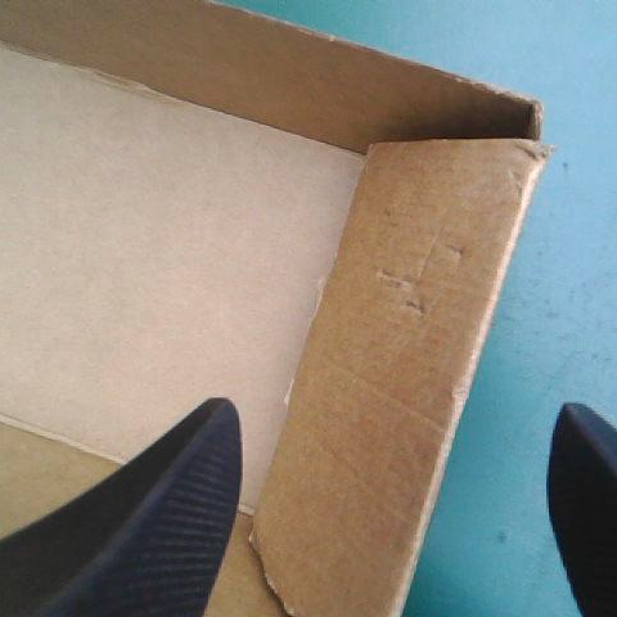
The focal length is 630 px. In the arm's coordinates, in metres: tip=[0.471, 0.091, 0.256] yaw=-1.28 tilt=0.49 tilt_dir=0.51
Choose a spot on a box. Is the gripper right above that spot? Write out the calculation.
Box: pixel (237, 202)
Where the gripper would land: (430, 393)
Offset right in the image ≈ -0.096 m
Offset up in the image ≈ 0.089 m
Image right, in the arm's axes = (cos(yaw), sin(yaw)) = (cos(-1.28), sin(-1.28)) = (0.287, -0.958)
Image up, in the arm's axes = (-sin(yaw), cos(yaw)) = (0.958, 0.287)
Move = offset right × image right + offset up × image up = -0.096 × (0.287, -0.958) + 0.089 × (0.958, 0.287) = (0.058, 0.118) m
Target = tip + move = (0.471, 0.091) + (0.058, 0.118) = (0.529, 0.209) m
Length of the move = √(0.058² + 0.118²) = 0.131 m
Lined up (within 0.02 m)? 0.131 ≥ 0.02, so no
